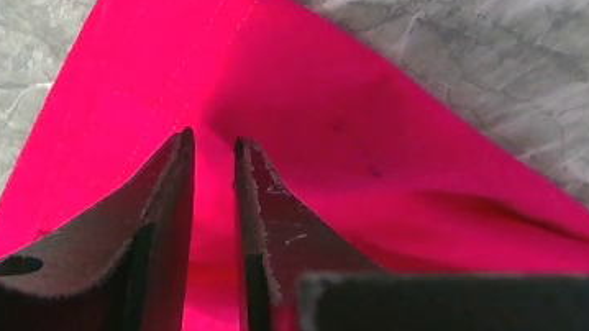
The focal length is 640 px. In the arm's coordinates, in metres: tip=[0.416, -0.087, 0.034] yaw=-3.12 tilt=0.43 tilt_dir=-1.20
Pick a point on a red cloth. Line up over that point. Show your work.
Red cloth: at (192, 41)
Going straight down, the gripper lands at: (228, 108)
Error right in the image ≈ -0.009 m
Error up in the image ≈ 0.017 m
Image right, in the arm's axes = (cos(yaw), sin(yaw)) = (cos(-3.12), sin(-3.12)) = (-1.000, -0.022)
Image up, in the arm's axes = (-sin(yaw), cos(yaw)) = (0.022, -1.000)
Move = error right × image right + error up × image up = -0.009 × (-1.000, -0.022) + 0.017 × (0.022, -1.000) = (0.009, -0.017) m
Goal = tip + move = (0.416, -0.087) + (0.009, -0.017) = (0.425, -0.104) m
Length of the move = √(0.009² + (-0.017)²) = 0.019 m
Lined up before moving (within 0.02 m)? 0.019 < 0.02, so yes
